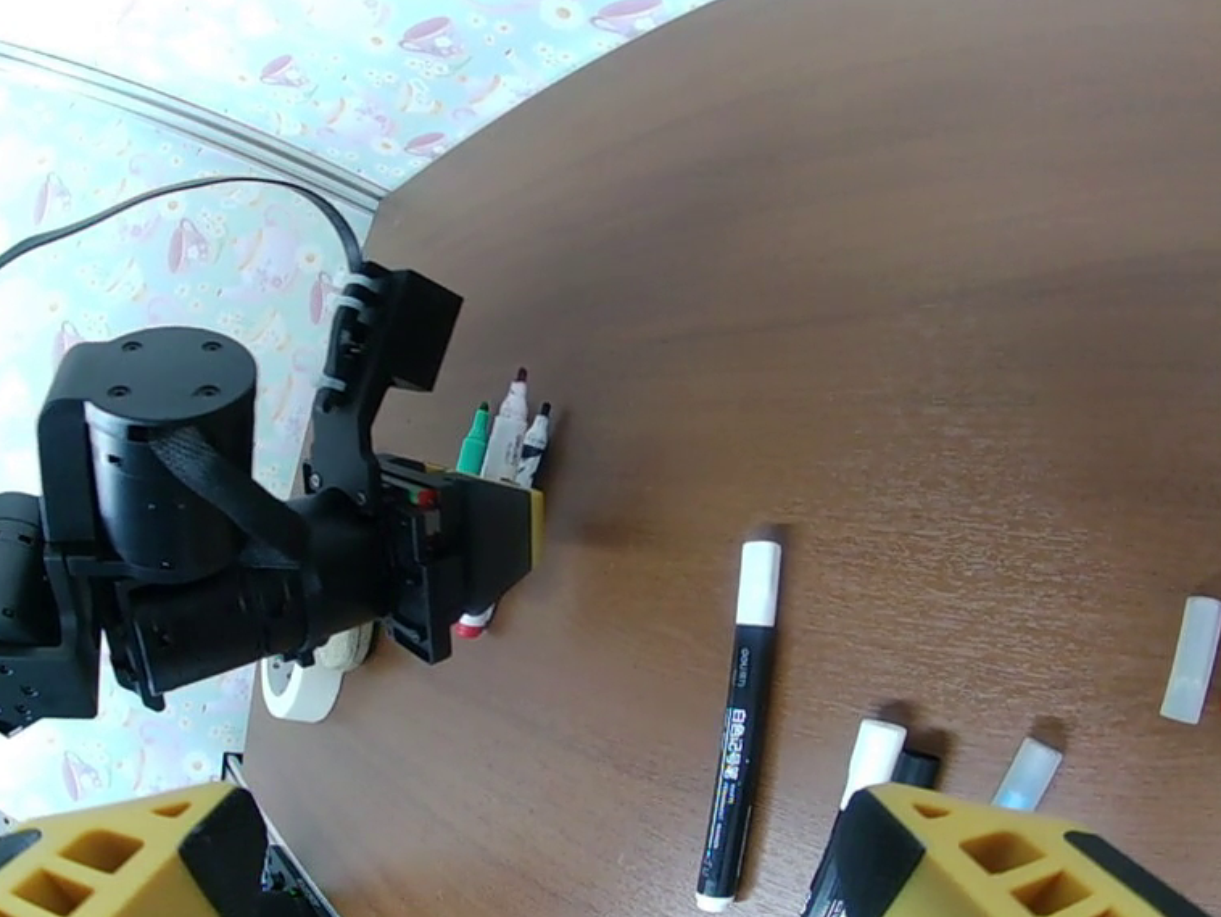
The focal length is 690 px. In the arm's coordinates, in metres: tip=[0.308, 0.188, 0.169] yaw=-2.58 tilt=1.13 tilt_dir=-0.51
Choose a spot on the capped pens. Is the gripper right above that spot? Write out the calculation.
Capped pens: at (741, 717)
Where the gripper would land: (913, 770)
Offset right in the image ≈ -0.062 m
Offset up in the image ≈ 0.028 m
Image right, in the arm's axes = (cos(yaw), sin(yaw)) = (cos(-2.58), sin(-2.58)) = (-0.846, -0.533)
Image up, in the arm's axes = (-sin(yaw), cos(yaw)) = (0.533, -0.846)
Move = offset right * image right + offset up * image up = -0.062 * (-0.846, -0.533) + 0.028 * (0.533, -0.846) = (0.067, 0.009) m
Goal = tip + move = (0.308, 0.188) + (0.067, 0.009) = (0.375, 0.197) m
Distance to move = sqrt(0.067^2 + 0.009^2) = 0.068 m
Lined up (within 0.02 m)? 0.068 >= 0.02, so no
